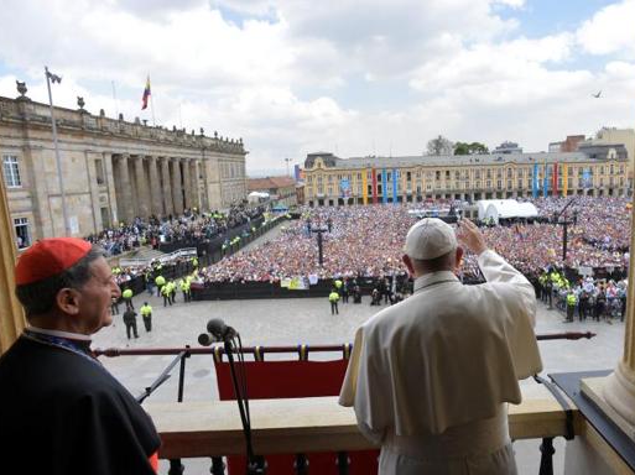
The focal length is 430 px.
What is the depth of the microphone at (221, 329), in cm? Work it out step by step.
Edge pixels: (208, 320), (232, 339)
True span parallel to the image plane ≈ 12.2 cm
Span in pixels = √((232 - 208)² + (339 - 320)²) = 31 px
Distance = focal length × true span / span in pixels = 430 × 12.2 / 31 = 169.2 cm
